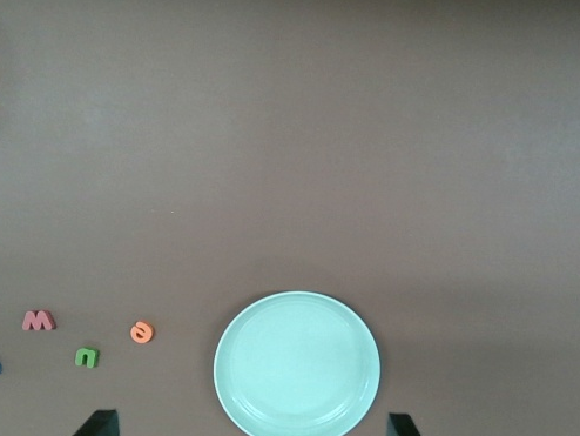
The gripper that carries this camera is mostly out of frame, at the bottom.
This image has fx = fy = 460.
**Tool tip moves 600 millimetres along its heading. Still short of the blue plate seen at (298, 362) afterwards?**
no

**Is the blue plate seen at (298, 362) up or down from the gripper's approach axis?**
down

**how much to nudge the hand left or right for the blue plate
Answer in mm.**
29 to the right

